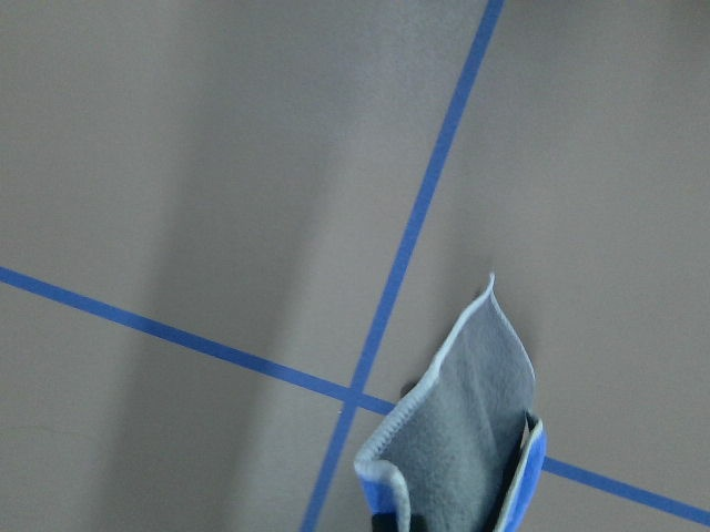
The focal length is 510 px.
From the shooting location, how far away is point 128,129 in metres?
0.344

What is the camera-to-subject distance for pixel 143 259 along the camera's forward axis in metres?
0.349

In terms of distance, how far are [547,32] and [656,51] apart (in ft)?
0.242

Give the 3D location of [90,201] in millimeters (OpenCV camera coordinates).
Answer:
(-180, -43, 347)

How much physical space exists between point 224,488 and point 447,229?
23.7 centimetres

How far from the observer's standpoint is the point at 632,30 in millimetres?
338

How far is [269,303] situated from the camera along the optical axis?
1.150 ft

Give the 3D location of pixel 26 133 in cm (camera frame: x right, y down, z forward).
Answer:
(-22.3, -8.8, 34.5)

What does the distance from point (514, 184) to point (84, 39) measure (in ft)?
0.993

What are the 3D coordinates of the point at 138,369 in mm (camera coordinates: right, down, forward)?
(-151, 73, 354)

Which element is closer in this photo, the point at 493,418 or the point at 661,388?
the point at 493,418

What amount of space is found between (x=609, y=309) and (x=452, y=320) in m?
0.108

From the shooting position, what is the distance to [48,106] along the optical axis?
343 mm

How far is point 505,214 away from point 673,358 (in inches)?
6.06

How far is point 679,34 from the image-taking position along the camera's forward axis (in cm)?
33.8

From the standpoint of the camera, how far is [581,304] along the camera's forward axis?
0.350m

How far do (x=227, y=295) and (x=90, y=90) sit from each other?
0.165 m

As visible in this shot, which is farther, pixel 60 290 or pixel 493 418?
pixel 60 290

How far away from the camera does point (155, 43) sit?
340 millimetres

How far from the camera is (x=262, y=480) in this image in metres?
0.358
